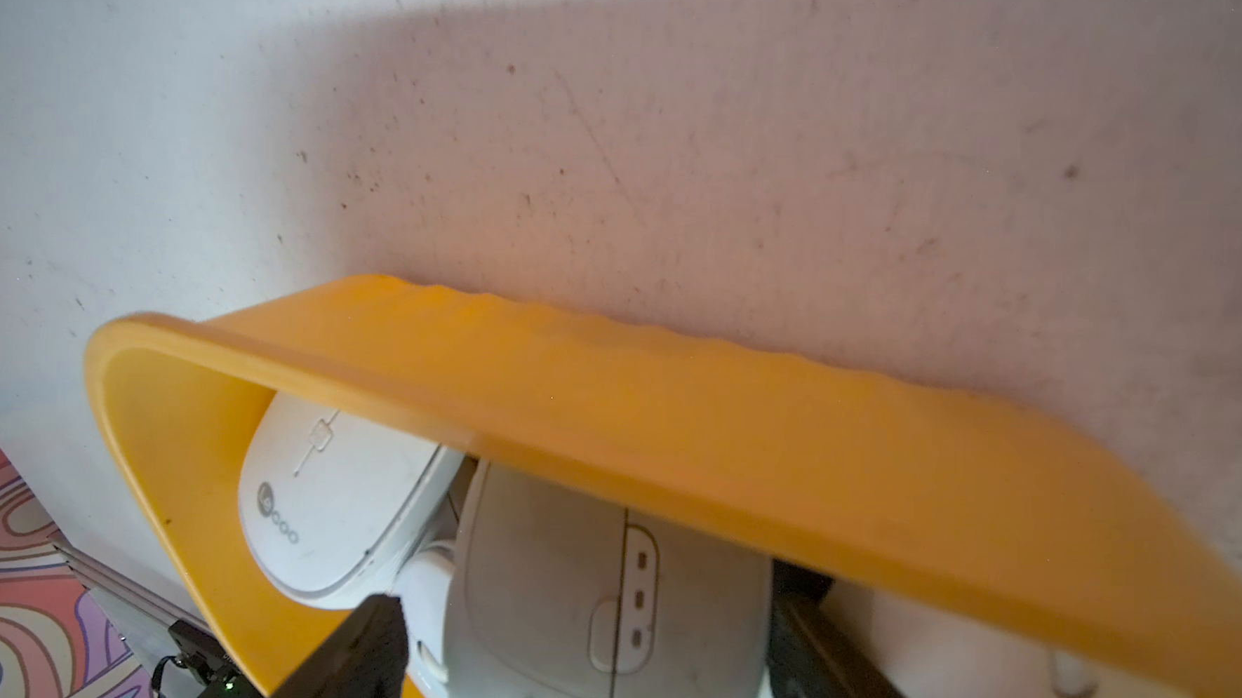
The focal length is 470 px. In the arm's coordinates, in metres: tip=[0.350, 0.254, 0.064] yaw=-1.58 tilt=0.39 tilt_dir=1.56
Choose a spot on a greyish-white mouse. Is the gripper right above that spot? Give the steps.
Greyish-white mouse: at (600, 635)
Going straight down, the gripper lands at: (606, 625)
Error right in the image ~ 0.002 m
Error up in the image ~ 0.008 m (as if seen from straight overhead; perspective puts the point's pixel below the landing spot)
Image right, in the arm's axes = (cos(yaw), sin(yaw)) = (cos(-1.58), sin(-1.58)) = (-0.009, -1.000)
Image up, in the arm's axes = (-sin(yaw), cos(yaw)) = (1.000, -0.009)
Move = error right * image right + error up * image up = 0.002 * (-0.009, -1.000) + 0.008 * (1.000, -0.009) = (0.008, -0.002) m
Target = tip + move = (0.350, 0.254) + (0.008, -0.002) = (0.358, 0.252) m
Length of the move = sqrt(0.008**2 + (-0.002)**2) = 0.008 m
Lined up (within 0.02 m)? 0.008 < 0.02, so yes
